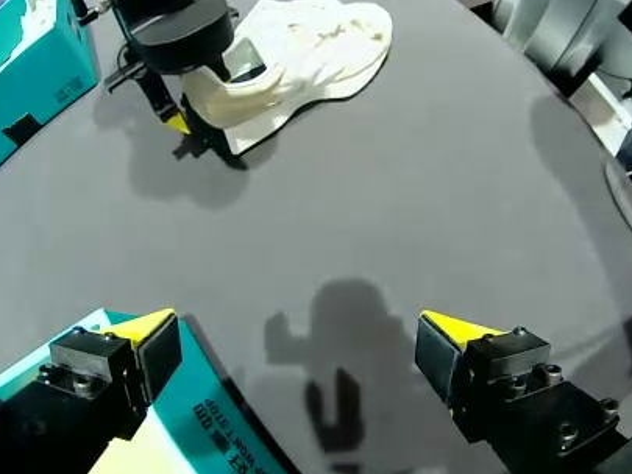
Let me know the depth of the spot at (418, 424). [mm]

About 279 mm.

Distance from the spot at (467, 459) to the spot at (418, 424)? [mm]

About 78 mm.

So which is further, the spot at (418, 105) or the spot at (467, 459)?

The spot at (418, 105).

What's the depth of the spot at (191, 228) in this frame? [mm]

About 337 mm.

Please tell me the depth of the spot at (237, 49) as seen from the camera. [mm]

About 315 mm.

what depth is the spot at (167, 139) at
[mm]

About 367 mm.

